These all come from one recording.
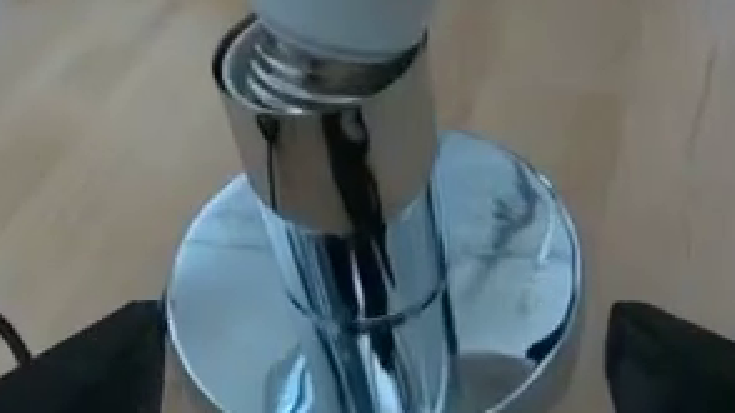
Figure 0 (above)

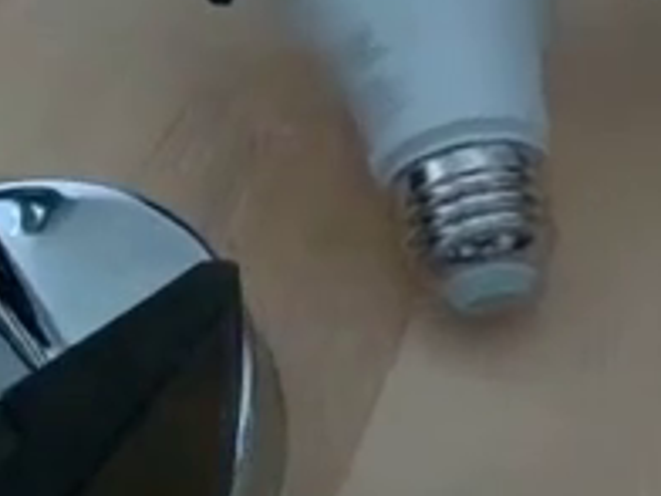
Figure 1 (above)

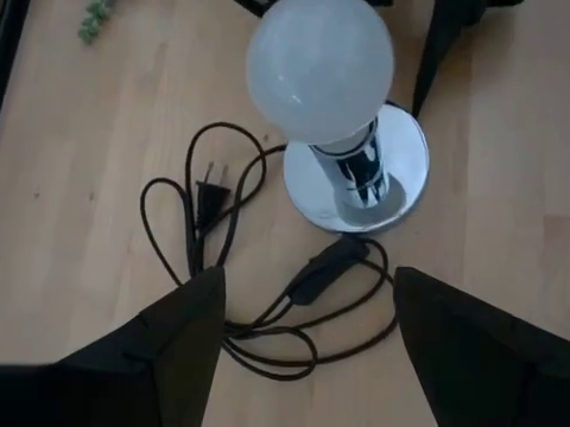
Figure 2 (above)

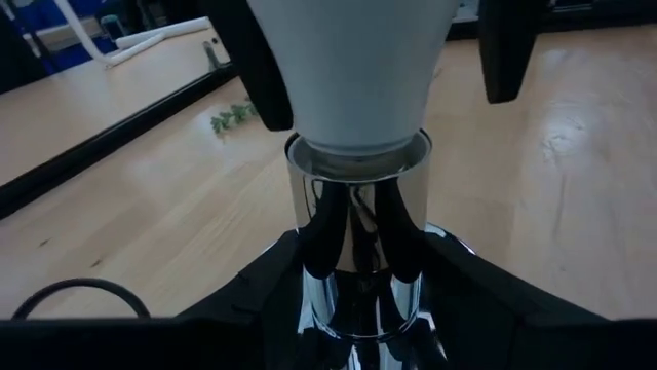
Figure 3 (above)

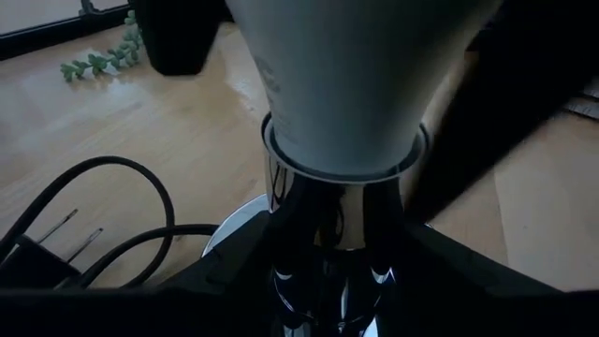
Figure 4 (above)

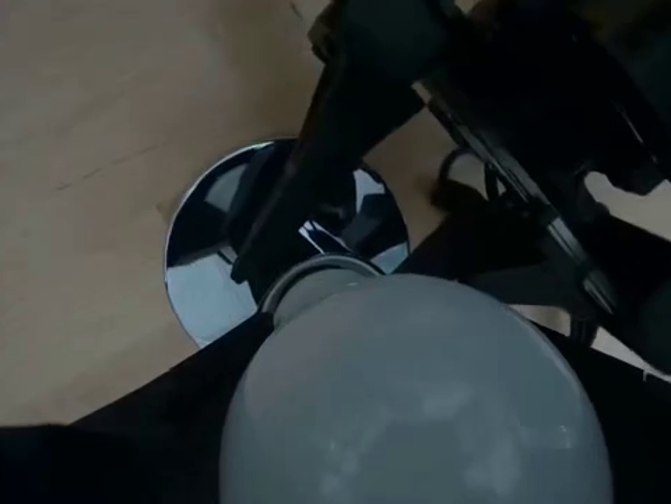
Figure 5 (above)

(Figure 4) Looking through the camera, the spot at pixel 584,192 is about 0.18 metres away.
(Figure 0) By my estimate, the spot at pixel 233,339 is 0.18 metres from the camera.
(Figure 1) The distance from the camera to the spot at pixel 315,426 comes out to 0.18 metres.
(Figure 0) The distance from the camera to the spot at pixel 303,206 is 0.15 metres.
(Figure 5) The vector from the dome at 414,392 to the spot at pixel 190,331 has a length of 0.14 metres.
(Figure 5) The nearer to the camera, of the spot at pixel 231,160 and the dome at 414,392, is the dome at 414,392.
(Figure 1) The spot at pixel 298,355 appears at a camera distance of 0.19 metres.
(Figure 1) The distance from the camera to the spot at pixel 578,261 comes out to 0.19 metres.
